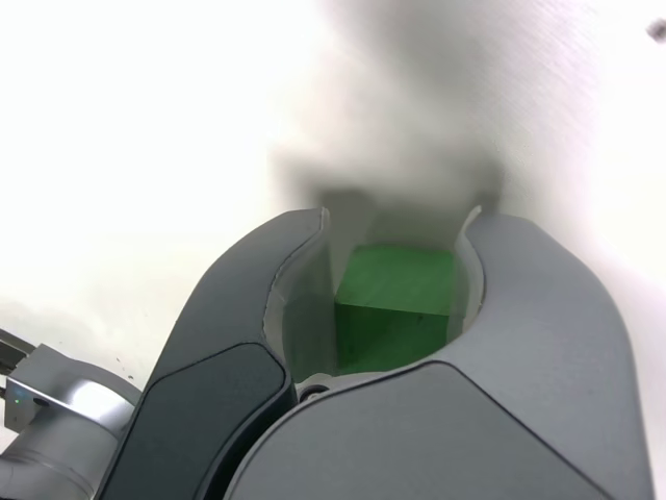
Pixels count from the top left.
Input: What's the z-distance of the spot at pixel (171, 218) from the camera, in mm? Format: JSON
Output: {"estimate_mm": 187}
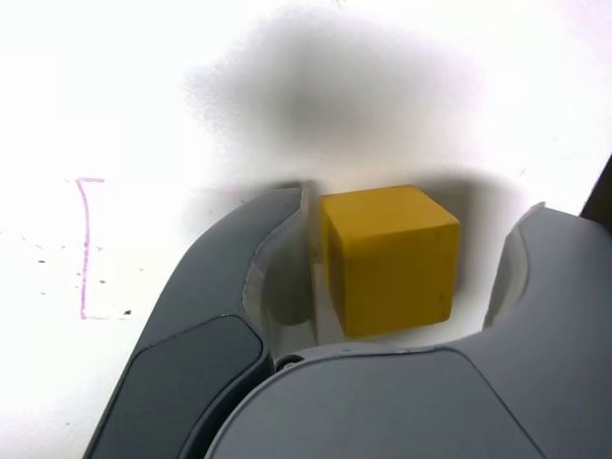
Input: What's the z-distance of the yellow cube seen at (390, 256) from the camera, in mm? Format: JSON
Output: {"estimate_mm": 120}
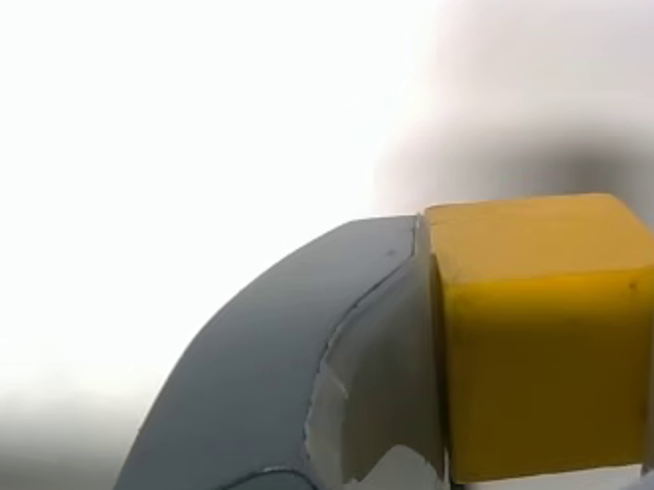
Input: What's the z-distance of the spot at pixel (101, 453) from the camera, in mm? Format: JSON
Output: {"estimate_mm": 359}
